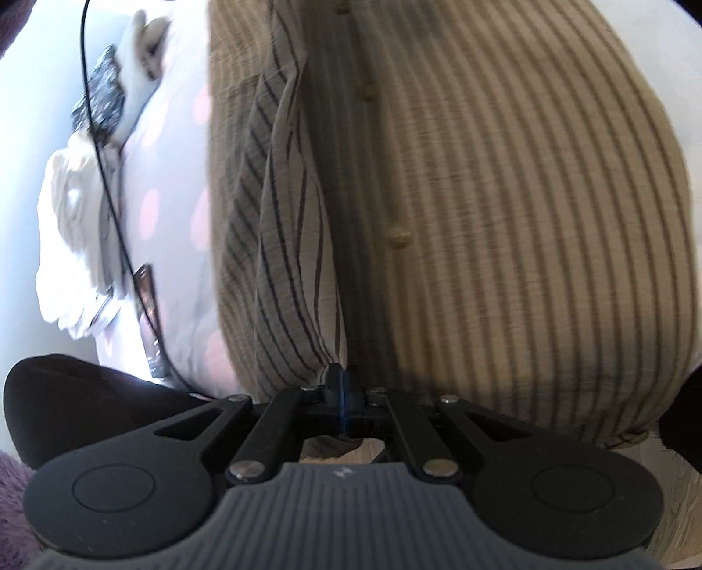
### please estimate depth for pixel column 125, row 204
457 mm.

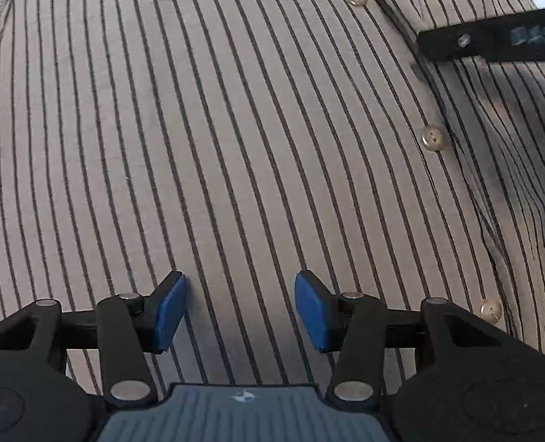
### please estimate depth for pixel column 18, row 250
167 mm.

